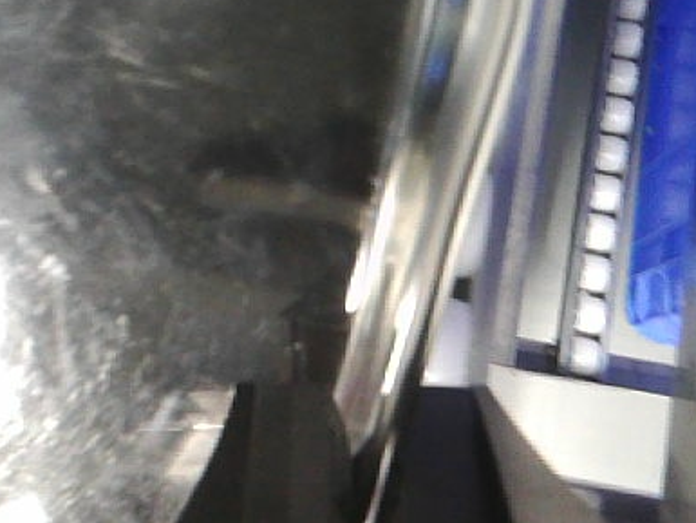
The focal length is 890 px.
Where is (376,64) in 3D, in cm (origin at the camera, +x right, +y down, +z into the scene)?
(0.5, -3.3, 14.8)

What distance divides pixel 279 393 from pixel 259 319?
4.3 centimetres

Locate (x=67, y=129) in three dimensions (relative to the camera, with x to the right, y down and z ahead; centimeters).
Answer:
(-4.8, -2.3, 15.4)

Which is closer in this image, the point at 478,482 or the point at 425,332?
the point at 478,482

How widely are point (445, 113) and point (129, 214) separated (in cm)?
5.6

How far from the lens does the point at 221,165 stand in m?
0.153

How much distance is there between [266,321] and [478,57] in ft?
0.184

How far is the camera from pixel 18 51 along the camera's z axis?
155 mm

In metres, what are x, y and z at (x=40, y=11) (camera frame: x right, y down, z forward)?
(-0.053, -0.044, 0.155)

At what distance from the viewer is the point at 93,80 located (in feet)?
0.507

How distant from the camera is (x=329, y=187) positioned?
0.150 m

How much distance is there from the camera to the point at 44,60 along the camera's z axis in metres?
0.155

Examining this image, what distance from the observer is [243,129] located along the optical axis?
6.02 inches

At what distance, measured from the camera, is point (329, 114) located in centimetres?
15.1

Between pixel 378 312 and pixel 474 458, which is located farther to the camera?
pixel 378 312

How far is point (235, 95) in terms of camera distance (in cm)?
15.3

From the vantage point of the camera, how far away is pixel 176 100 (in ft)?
0.504

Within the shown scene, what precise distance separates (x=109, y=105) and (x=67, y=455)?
59 mm

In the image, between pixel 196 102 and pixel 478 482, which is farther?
pixel 196 102

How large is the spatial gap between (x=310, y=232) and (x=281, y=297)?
1.2 cm
